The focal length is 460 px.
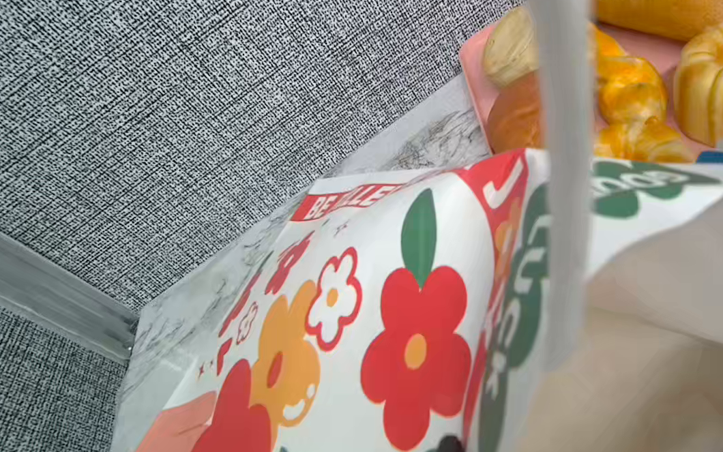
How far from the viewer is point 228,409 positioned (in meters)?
0.174

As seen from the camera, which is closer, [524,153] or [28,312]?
[524,153]

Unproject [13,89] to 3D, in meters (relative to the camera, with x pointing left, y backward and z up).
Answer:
(0.320, -0.515, 0.124)

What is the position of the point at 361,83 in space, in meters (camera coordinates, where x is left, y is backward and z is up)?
(-0.006, -0.565, 0.163)

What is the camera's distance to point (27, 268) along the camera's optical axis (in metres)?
0.597

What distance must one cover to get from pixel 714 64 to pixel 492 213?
0.257 m

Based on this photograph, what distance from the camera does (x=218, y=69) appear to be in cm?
53.6

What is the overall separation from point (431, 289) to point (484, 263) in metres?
0.016

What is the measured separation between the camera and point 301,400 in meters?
0.139

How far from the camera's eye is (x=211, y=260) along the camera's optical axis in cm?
59.6

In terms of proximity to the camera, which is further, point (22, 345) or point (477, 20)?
point (22, 345)

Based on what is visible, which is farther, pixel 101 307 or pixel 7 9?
pixel 101 307

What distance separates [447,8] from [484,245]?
1.610 feet

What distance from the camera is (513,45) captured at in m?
0.395

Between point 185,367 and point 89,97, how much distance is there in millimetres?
274

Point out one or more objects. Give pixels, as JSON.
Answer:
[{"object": "cord handle", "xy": [555, 67]}]

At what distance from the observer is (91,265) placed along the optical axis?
2.072 feet

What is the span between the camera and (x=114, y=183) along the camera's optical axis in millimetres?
584
